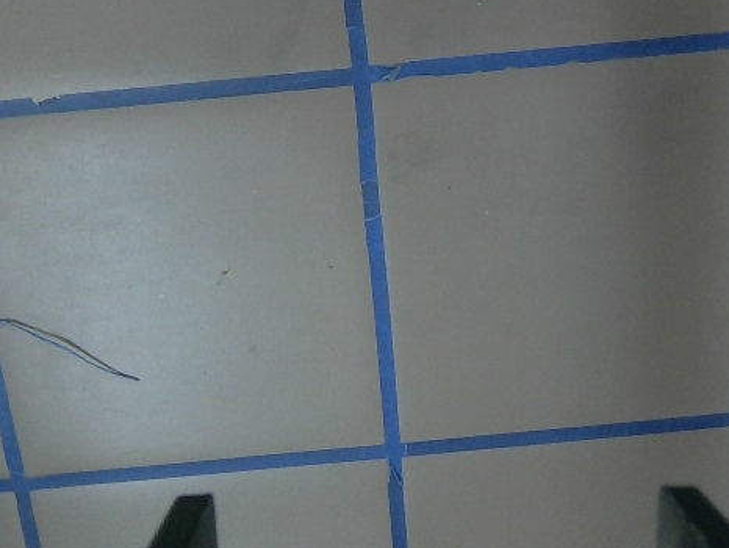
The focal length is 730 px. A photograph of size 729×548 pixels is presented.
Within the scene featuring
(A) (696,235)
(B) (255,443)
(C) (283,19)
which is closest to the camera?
(C) (283,19)

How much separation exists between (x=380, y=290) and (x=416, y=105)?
0.115 m

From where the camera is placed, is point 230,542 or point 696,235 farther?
point 230,542

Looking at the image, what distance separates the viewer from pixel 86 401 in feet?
1.553

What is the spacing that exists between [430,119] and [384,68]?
0.133 feet

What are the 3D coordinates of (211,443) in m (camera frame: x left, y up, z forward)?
(0.099, -0.110, 0.481)

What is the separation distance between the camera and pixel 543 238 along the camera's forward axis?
44.5cm

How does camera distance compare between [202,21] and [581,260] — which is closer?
[202,21]

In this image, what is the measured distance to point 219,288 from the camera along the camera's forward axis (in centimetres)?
45.4

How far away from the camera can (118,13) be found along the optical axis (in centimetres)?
41.0

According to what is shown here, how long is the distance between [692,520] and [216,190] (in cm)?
35.3

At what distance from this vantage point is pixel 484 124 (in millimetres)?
427

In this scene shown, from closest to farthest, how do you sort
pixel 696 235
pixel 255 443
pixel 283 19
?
pixel 283 19
pixel 696 235
pixel 255 443

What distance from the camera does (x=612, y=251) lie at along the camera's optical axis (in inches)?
17.61

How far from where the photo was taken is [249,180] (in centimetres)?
43.6

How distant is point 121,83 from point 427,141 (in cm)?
18.2

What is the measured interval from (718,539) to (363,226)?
33.4 centimetres

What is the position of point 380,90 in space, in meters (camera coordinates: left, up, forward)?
(-0.010, 0.108, 0.422)

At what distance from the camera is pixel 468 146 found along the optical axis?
0.430 metres

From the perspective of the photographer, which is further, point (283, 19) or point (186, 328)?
point (186, 328)

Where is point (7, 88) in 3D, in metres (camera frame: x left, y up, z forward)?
(0.207, 0.108, 0.421)

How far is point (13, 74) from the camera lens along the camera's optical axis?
41.9 centimetres

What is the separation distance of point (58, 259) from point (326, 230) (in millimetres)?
164
